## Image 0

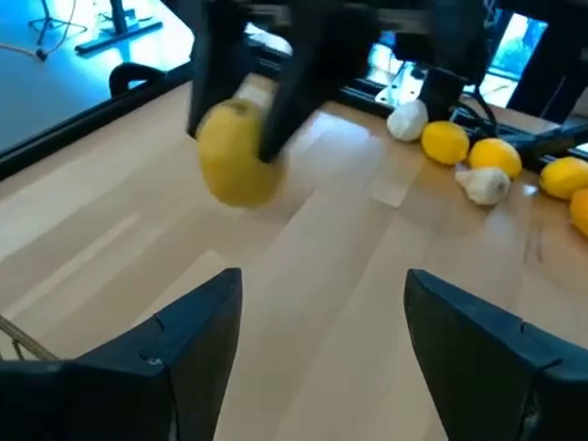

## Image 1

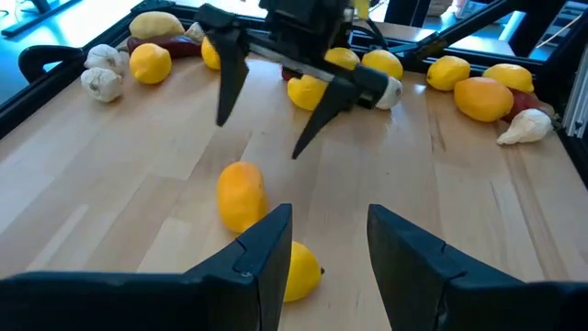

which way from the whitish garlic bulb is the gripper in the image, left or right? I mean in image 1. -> Right
